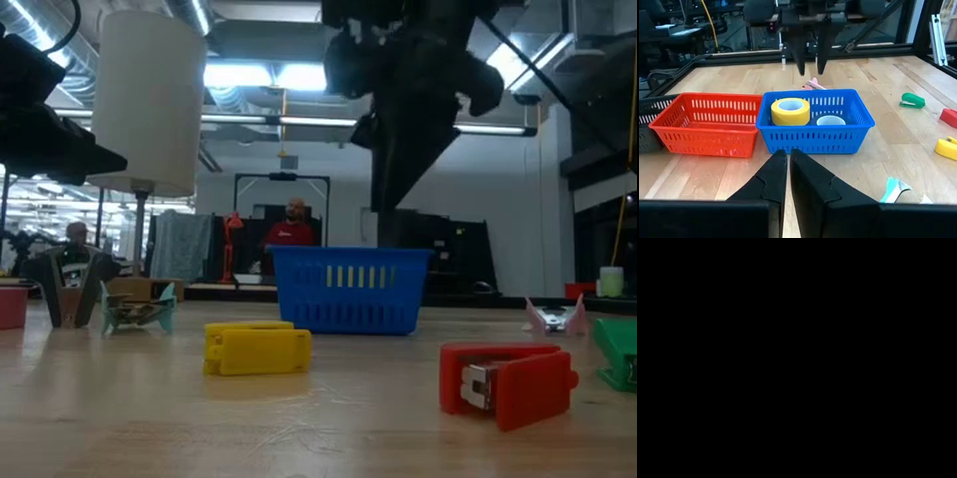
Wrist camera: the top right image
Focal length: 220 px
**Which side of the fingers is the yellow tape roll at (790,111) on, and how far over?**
2.6cm to the right

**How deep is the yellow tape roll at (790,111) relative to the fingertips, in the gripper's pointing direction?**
21.5cm

